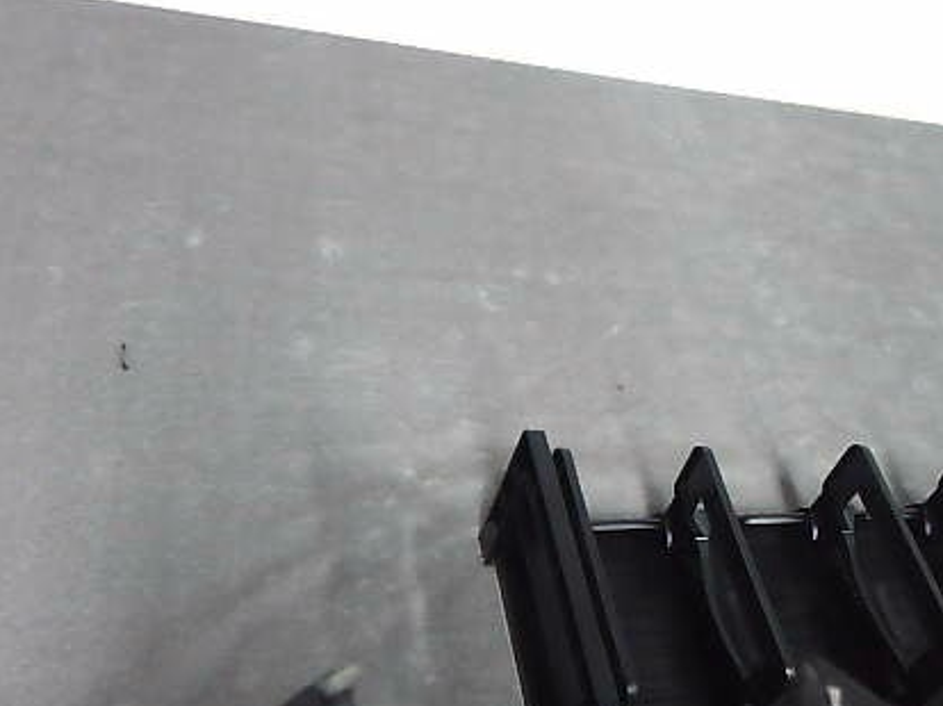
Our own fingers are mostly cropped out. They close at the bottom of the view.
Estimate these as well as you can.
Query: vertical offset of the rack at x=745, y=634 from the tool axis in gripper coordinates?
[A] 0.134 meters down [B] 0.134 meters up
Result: A
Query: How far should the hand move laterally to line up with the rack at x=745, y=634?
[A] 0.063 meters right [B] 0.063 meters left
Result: A
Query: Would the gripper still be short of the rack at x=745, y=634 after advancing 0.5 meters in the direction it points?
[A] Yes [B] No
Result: B
